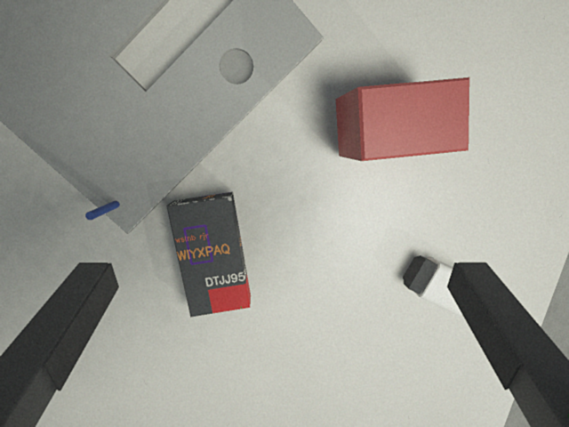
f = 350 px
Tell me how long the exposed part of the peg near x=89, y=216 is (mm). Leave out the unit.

33

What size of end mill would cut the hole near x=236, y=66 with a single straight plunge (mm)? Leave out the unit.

19

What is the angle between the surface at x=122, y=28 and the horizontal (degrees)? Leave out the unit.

0

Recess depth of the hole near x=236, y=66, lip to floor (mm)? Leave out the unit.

5

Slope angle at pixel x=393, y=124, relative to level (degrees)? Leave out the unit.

0

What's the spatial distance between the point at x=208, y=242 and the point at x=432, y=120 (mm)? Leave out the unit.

135

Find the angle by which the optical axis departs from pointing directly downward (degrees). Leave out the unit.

12

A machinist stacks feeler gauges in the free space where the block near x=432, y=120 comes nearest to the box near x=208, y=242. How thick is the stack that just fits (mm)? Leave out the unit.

69

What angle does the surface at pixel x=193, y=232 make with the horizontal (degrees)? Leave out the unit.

0

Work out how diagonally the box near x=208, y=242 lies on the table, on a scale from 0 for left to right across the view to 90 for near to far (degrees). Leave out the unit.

82

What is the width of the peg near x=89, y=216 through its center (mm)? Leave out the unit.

4

